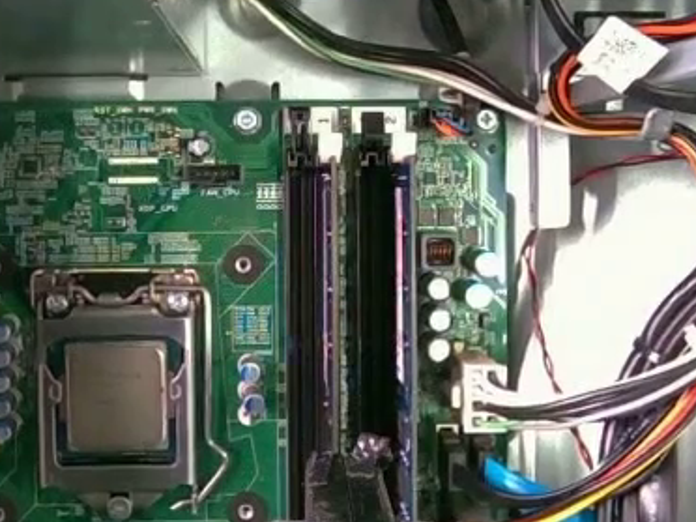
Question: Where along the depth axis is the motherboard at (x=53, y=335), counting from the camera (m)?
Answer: 0.218 m.

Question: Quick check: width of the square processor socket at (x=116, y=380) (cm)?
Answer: 3.0 cm.

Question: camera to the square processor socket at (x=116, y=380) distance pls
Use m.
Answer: 0.218 m.

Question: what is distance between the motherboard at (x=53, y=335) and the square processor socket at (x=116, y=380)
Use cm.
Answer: 2.3 cm.

